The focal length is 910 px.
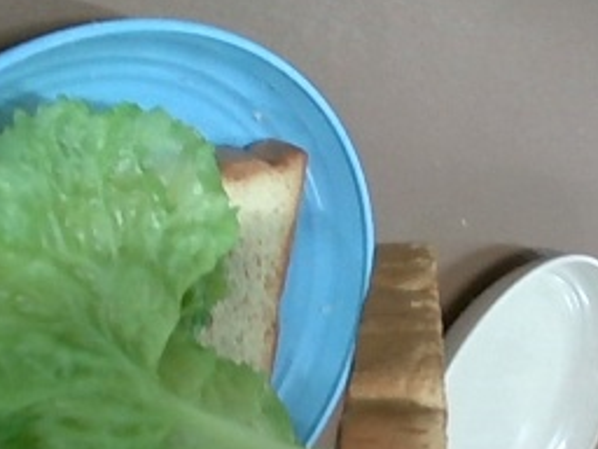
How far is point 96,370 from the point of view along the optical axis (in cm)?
24.8

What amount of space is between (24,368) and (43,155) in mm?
54

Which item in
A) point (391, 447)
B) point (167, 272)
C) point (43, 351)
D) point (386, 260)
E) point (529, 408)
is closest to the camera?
point (391, 447)

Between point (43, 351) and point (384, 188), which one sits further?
point (384, 188)

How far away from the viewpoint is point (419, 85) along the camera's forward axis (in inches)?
15.34

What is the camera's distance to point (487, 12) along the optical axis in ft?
1.329

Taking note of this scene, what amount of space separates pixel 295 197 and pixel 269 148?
0.019m

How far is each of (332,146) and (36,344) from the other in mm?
139

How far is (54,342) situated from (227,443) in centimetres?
6.3

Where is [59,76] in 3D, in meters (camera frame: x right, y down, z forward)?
(-0.066, -0.041, 0.274)

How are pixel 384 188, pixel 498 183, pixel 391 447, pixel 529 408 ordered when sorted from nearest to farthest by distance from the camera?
1. pixel 391 447
2. pixel 384 188
3. pixel 498 183
4. pixel 529 408

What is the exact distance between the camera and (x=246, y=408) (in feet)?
0.933

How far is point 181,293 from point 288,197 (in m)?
0.069

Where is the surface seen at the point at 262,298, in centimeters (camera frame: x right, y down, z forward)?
(-1.2, 2.7, 33.3)

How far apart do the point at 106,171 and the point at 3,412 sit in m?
0.068

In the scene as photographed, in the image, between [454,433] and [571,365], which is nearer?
[454,433]

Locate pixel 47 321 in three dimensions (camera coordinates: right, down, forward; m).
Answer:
(-0.062, 0.025, 0.240)

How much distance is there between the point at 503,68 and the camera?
42.5 cm

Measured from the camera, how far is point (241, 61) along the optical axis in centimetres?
30.6

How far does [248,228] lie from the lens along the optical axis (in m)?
0.319

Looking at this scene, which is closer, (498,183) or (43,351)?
(43,351)

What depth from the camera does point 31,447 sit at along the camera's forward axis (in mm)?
258

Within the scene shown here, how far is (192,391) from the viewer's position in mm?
272
